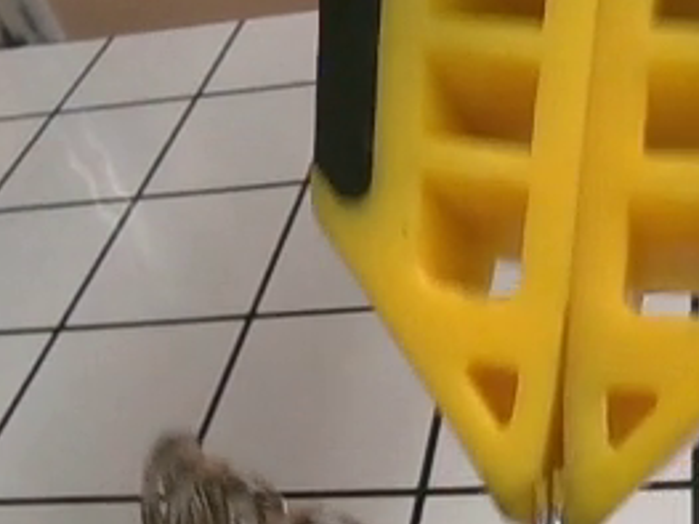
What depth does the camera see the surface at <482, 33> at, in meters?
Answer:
0.094 m
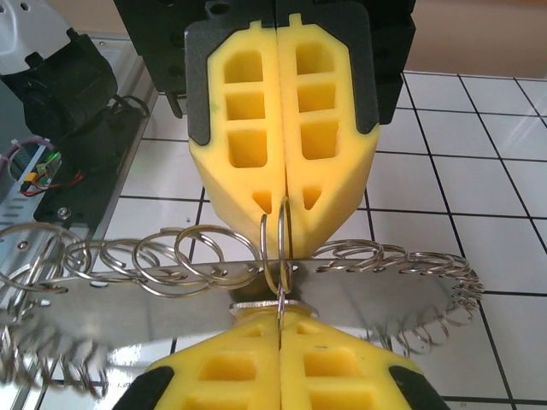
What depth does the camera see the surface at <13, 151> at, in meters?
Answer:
0.425 m
